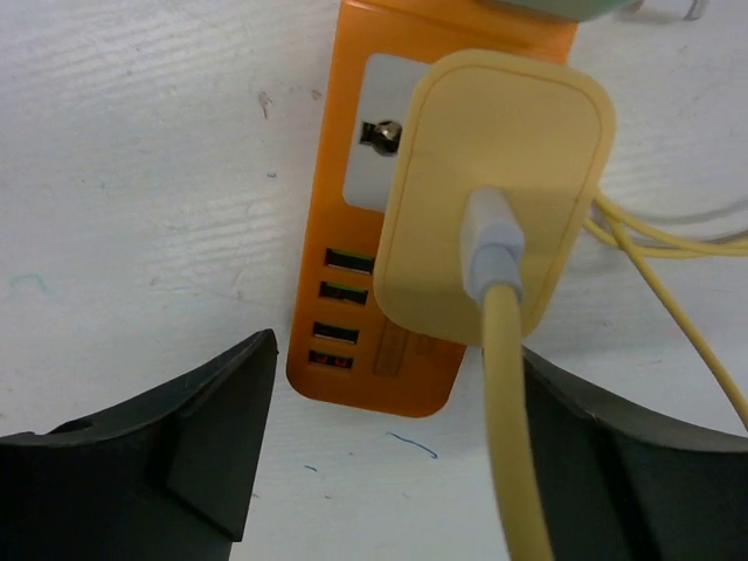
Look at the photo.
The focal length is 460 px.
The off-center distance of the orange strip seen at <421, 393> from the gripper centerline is 1.3cm right.
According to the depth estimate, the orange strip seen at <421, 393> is 13.4cm from the camera.
